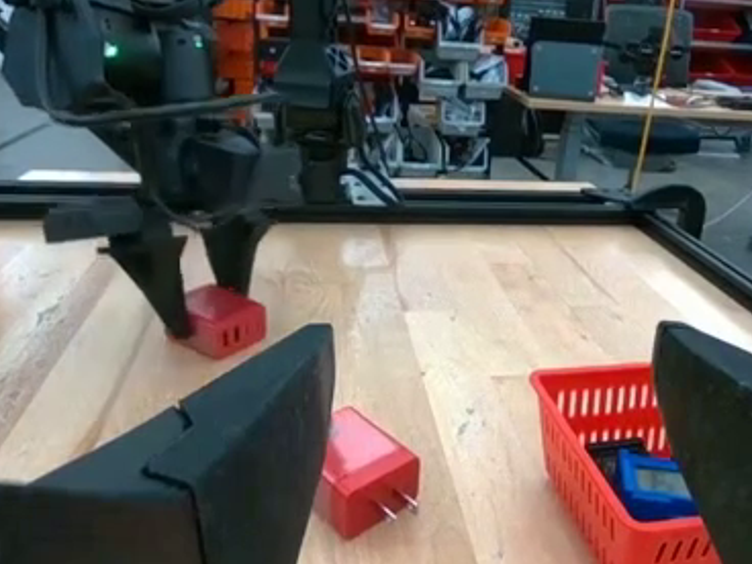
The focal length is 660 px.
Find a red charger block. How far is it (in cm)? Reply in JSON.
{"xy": [372, 466], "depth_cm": 31.6}
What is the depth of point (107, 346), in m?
0.453
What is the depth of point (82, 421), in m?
0.376
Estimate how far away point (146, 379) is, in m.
0.419
